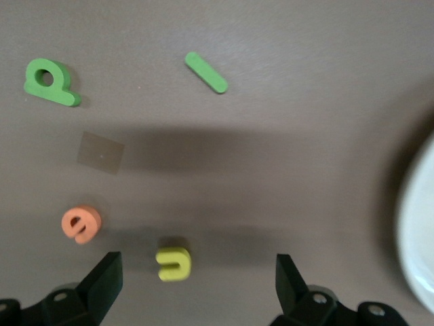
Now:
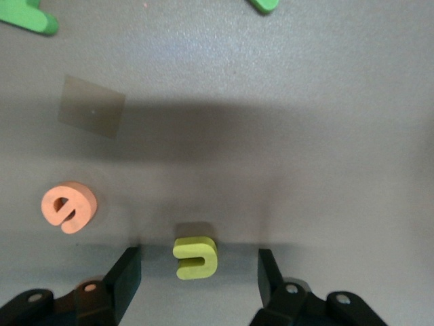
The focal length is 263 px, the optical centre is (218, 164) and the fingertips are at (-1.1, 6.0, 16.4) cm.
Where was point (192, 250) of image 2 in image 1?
[170, 258]
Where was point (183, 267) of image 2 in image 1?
[164, 271]
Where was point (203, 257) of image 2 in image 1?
[179, 263]
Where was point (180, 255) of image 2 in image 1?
[161, 261]
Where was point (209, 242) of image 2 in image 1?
[184, 252]
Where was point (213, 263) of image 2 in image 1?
[186, 268]
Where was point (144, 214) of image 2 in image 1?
[136, 229]
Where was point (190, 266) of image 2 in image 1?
[169, 270]
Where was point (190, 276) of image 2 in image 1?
[169, 277]
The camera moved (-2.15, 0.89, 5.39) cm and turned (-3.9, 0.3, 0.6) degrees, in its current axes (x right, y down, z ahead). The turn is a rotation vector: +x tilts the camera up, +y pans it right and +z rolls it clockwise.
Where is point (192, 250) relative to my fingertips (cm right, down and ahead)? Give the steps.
In image 1: (170, 258)
Lens distortion: small
Without the rotation = (170, 258) rotated by (3.9, -0.3, -0.6) degrees = (171, 239)
Parallax in x = 171 − 192 = -21 px
Pixels from centre = 171 − 218 = -47 px
Depth = (focal length × move right − pixels from centre × move ahead) / parallax = (263 × (-2.15) − (-47) × 5.39) / (-21) = (-565.45 − (-253.33)) / (-21) = -312.12 / (-21) = 14.9 cm
Right of the camera = (x − centre x) × depth / focal length = (192 − 218) × 14.9 / 263 = -1.5 cm
Down from the camera = (y − centre y) × depth / focal length = (250 − 164) × 14.9 / 263 = 4.9 cm
Offset = (right, down, depth) − fingertips = (-1.5, 4.9, 14.9) − (-1.1, 6.0, 16.4) = (-0.4, -1.1, -1.5) cm
Is that point where the fingertips would close? maybe
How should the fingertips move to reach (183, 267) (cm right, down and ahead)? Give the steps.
In image 1: (164, 271)
Lens distortion: small
Without the rotation = (164, 271) rotated by (3.9, -0.3, -0.6) degrees = (165, 251)
Parallax in x = 165 − 183 = -18 px
Pixels from centre = 165 − 218 = -53 px
Depth = (focal length × move right − pixels from centre × move ahead) / parallax = (263 × (-2.15) − (-53) × 5.39) / (-18) = (-565.45 − (-285.67)) / (-18) = -279.78 / (-18) = 15.5 cm
Right of the camera = (x − centre x) × depth / focal length = (183 − 218) × 15.5 / 263 = -2.1 cm
Down from the camera = (y − centre y) × depth / focal length = (267 − 164) × 15.5 / 263 = 6.1 cm
Offset = (right, down, depth) − fingertips = (-2.1, 6.1, 15.5) − (-1.1, 6.0, 16.4) = (-1.0, 0.1, -0.9) cm
Is that point where the fingertips would close? yes
